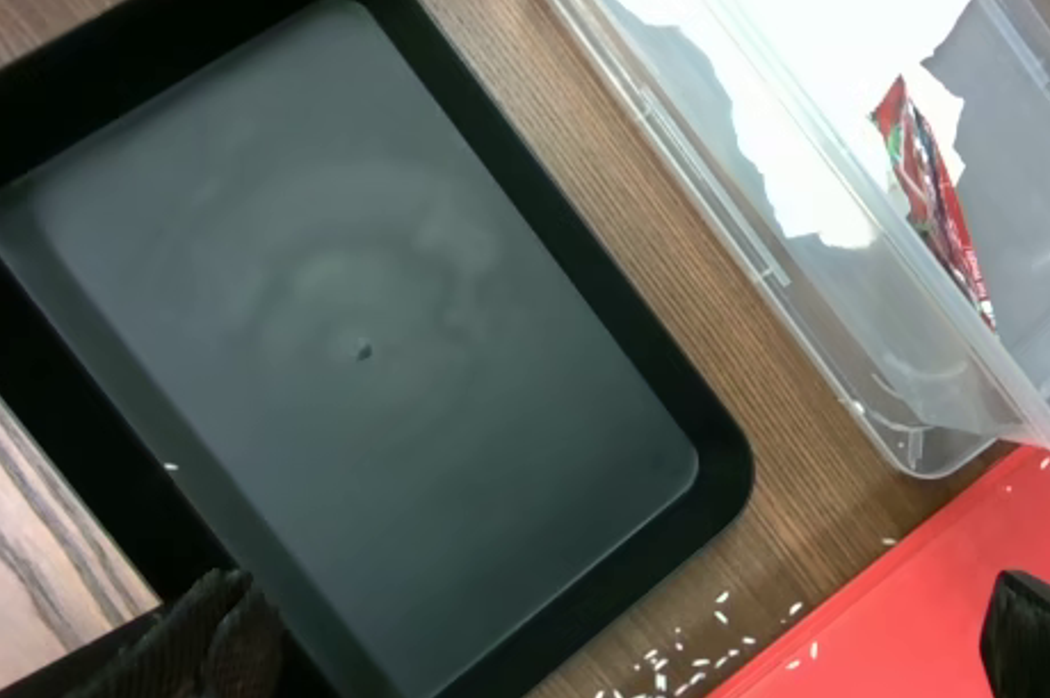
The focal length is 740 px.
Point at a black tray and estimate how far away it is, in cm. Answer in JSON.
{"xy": [281, 297], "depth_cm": 28.5}
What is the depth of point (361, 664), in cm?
27.9
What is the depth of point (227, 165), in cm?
28.6
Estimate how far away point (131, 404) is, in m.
0.272
